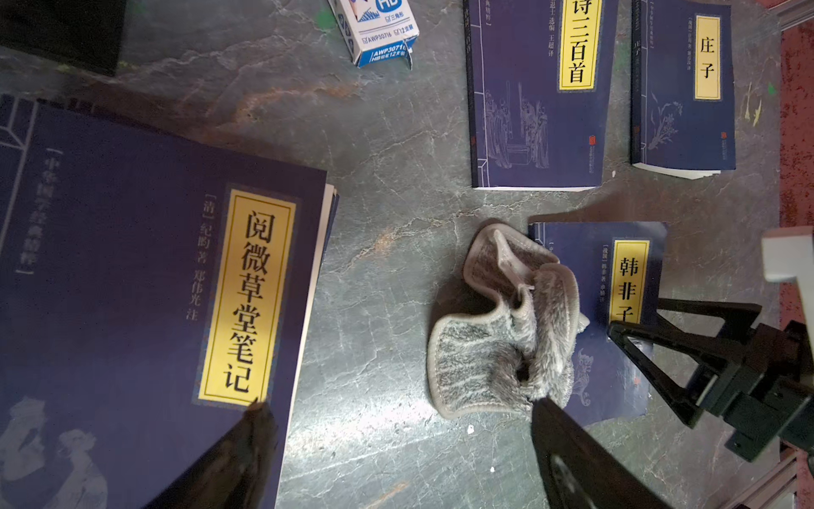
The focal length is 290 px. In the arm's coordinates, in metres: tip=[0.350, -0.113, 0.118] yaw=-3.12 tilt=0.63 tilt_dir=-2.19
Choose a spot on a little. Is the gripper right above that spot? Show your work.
Little: pixel (497, 335)
Spot straight below the gripper: (340, 336)
Error right in the image ≈ 0.125 m
Error up in the image ≈ -0.010 m
Image right, in the arm's axes = (cos(yaw), sin(yaw)) = (cos(-3.12), sin(-3.12)) = (-1.000, -0.022)
Image up, in the arm's axes = (-sin(yaw), cos(yaw)) = (0.022, -1.000)
Move = error right * image right + error up * image up = 0.125 * (-1.000, -0.022) + (-0.010) * (0.022, -1.000) = (-0.125, 0.007) m
Target = tip + move = (0.350, -0.113) + (-0.125, 0.007) = (0.225, -0.106) m
Distance to move = sqrt((-0.125)^2 + 0.007^2) = 0.125 m
Lined up (within 0.02 m)? 0.125 >= 0.02, so no
